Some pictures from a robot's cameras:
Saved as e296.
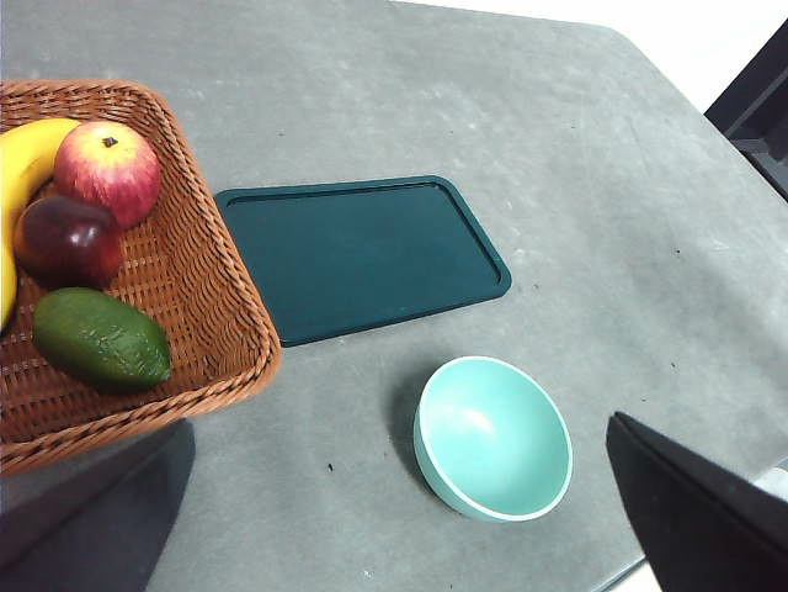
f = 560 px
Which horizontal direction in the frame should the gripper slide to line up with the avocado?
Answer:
left
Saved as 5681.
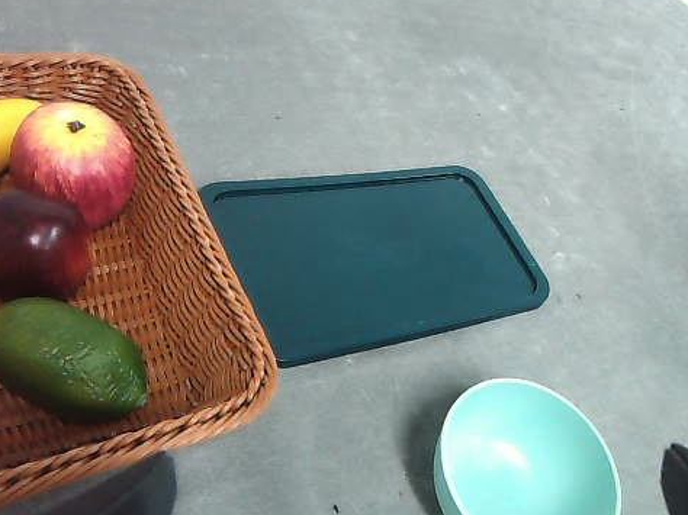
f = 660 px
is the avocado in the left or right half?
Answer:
left
